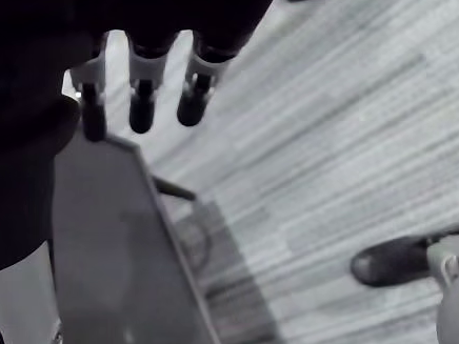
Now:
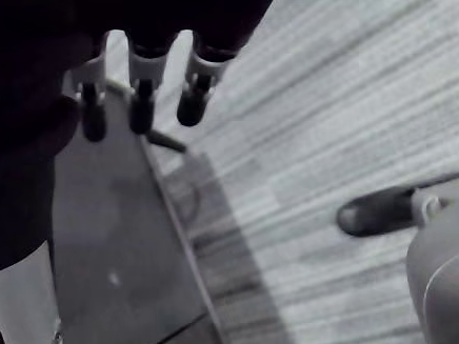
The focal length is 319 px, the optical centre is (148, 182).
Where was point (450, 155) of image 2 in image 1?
[457, 204]
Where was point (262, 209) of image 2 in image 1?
[275, 258]
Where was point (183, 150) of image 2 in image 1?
[192, 199]
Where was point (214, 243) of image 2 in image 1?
[226, 292]
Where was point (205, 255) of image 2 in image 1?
[218, 304]
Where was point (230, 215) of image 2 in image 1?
[241, 262]
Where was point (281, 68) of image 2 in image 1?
[285, 122]
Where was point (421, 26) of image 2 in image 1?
[417, 84]
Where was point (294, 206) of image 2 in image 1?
[306, 255]
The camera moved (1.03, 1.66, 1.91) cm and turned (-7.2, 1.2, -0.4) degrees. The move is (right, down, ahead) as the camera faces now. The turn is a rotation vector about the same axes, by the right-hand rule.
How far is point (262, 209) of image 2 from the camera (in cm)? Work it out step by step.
Same point in image 1: (275, 258)
Lens distortion: small
With the camera's turn undone = (275, 258) rotated by (7.2, -1.2, 0.4) degrees = (264, 217)
Parallax in y = 217 - 209 = 8 px, too small to triangulate
Depth by eye ≈ 62.6 cm
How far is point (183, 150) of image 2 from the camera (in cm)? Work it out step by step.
Same point in image 1: (192, 199)
Lens distortion: small
With the camera's turn undone = (192, 199) rotated by (7.2, -1.2, 0.4) degrees = (185, 159)
Parallax in y = 159 - 150 = 9 px, too small to triangulate
Depth by eye ≈ 74.0 cm
